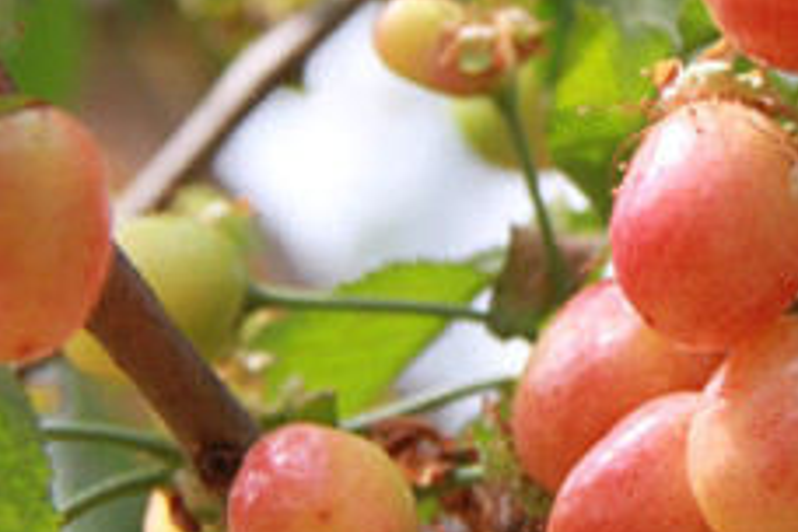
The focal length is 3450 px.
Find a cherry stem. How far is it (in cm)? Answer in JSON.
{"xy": [362, 302], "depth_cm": 33.5}
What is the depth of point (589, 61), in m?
0.319
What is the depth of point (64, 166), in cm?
23.3
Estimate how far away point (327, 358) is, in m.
0.360
